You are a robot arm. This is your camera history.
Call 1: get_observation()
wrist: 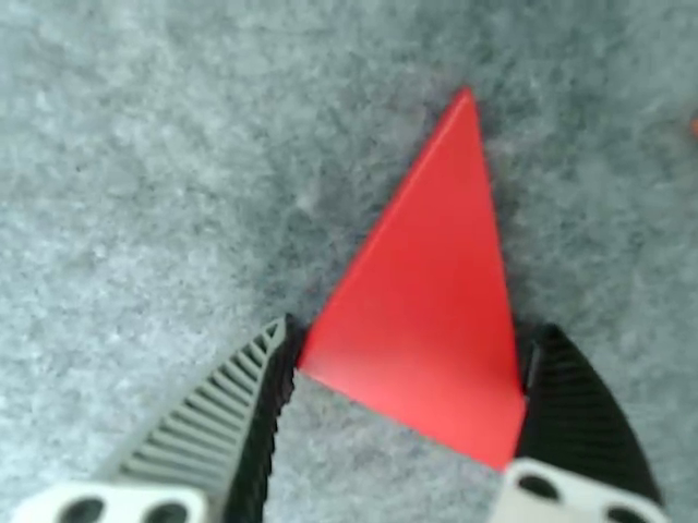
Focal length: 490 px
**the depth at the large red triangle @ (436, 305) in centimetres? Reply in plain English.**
That's 10.6 centimeters.

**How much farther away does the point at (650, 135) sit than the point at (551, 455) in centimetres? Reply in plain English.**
2.0 centimeters more distance.

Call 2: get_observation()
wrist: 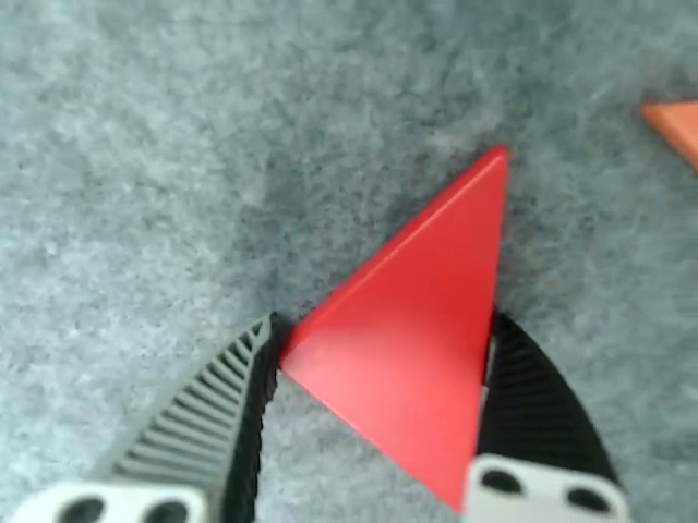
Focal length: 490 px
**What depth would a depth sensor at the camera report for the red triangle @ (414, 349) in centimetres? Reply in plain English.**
Estimated at 11.3 centimeters.

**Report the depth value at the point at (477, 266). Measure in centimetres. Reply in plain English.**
Its depth is about 10.4 centimeters.

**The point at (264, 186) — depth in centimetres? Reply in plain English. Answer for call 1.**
I'd say 10.4 centimeters.

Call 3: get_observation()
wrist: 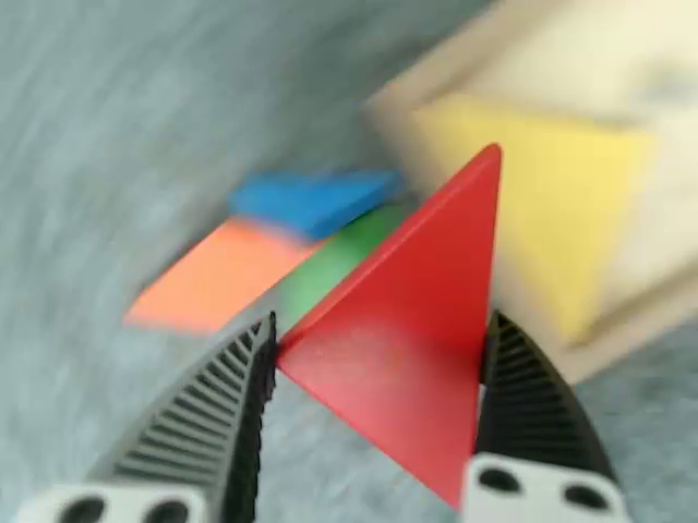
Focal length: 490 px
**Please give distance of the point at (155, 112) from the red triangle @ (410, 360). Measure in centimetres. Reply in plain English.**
About 11.3 centimeters apart.

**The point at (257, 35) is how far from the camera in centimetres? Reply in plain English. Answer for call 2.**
Roughly 9.0 centimeters.

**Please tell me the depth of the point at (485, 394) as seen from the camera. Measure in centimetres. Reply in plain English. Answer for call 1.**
Roughly 11.3 centimeters.

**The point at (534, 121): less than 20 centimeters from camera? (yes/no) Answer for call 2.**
Yes

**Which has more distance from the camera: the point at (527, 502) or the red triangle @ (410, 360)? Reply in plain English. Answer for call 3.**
The red triangle @ (410, 360) is deeper.

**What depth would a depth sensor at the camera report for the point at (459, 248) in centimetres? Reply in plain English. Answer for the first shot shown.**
Close to 10.1 centimeters.

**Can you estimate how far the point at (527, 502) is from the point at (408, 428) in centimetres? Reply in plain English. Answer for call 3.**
approx 5.4 centimeters

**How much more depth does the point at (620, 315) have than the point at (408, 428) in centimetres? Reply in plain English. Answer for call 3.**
4.9 centimeters behind.

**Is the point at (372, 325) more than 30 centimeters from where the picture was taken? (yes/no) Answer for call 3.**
No

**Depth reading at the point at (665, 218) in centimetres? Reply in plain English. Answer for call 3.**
Roughly 16.2 centimeters.

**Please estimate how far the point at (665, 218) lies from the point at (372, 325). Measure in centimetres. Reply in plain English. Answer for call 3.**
11.5 centimeters or so.

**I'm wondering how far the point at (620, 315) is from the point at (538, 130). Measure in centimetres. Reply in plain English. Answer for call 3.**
They're about 7.2 centimeters apart.

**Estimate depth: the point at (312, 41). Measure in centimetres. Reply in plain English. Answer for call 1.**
It's about 9.2 centimeters away.

